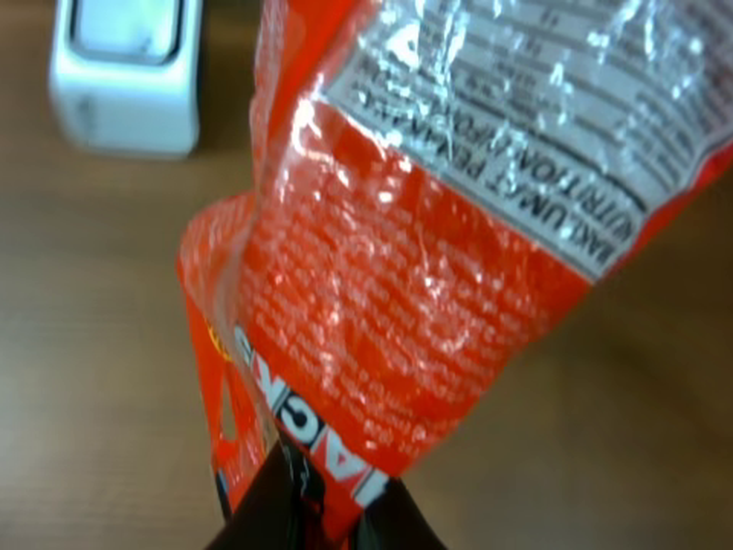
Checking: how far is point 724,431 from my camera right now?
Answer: The range from the camera to point 724,431 is 13.4in.
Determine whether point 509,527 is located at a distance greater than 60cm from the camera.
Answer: No.
